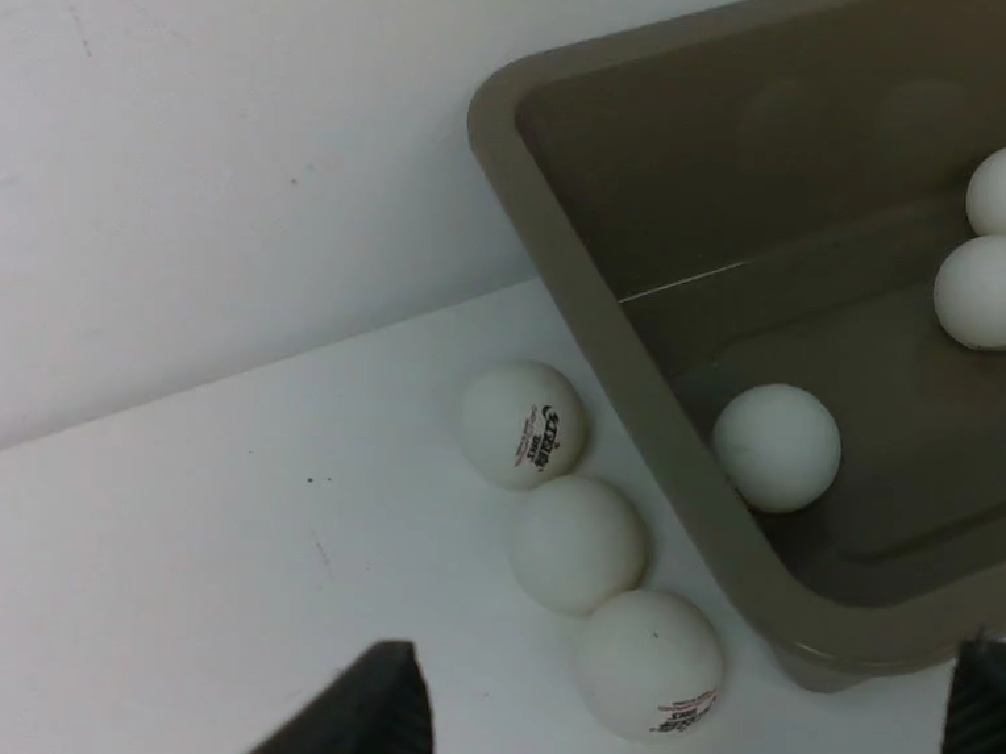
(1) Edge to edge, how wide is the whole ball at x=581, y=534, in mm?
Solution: approx. 38 mm
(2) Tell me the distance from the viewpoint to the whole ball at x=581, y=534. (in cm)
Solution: approx. 32 cm
